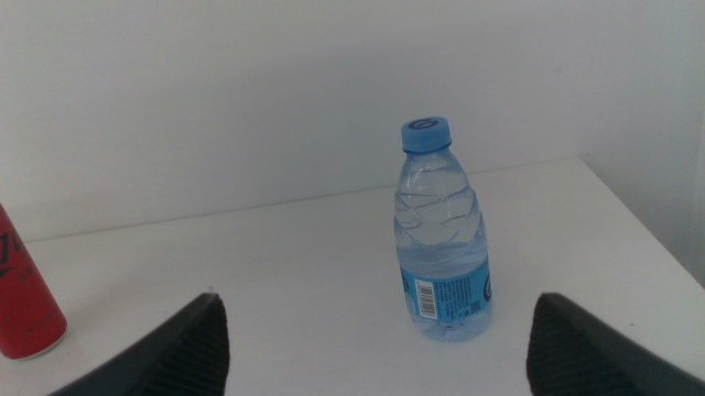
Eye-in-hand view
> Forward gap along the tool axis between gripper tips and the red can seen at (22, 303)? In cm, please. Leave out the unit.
27.9
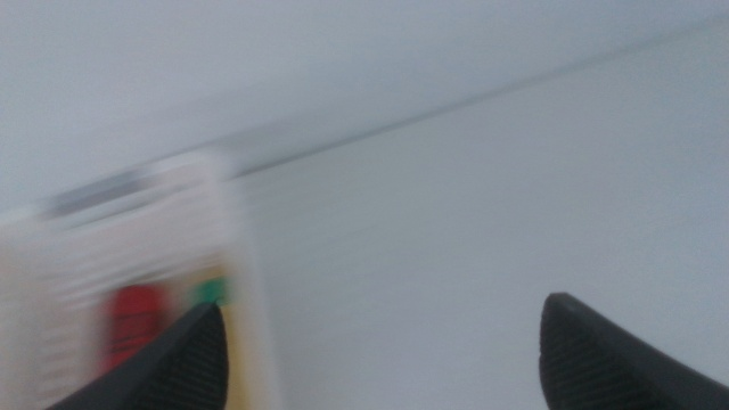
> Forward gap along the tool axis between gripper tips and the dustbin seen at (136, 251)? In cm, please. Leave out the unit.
28.8
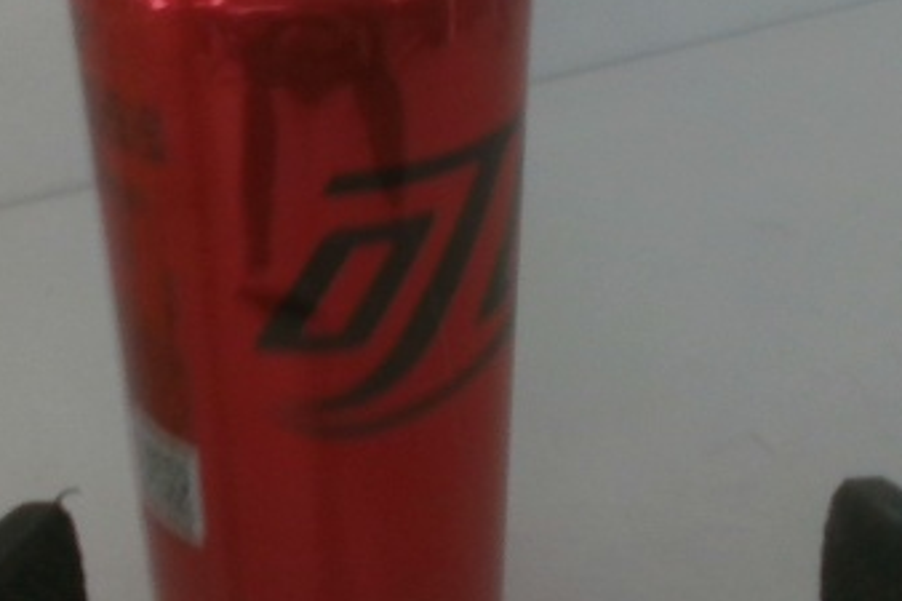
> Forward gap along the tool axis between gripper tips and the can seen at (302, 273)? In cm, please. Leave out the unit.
3.2
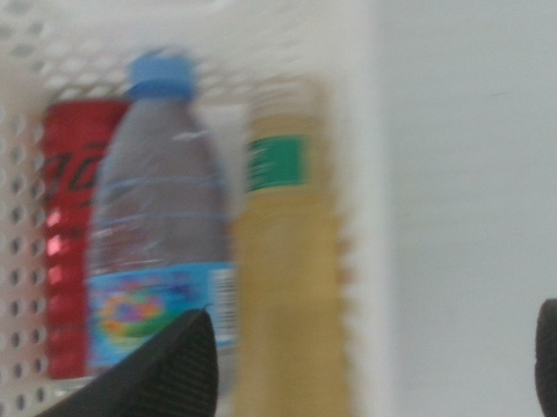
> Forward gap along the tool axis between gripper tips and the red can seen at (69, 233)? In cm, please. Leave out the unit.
16.2
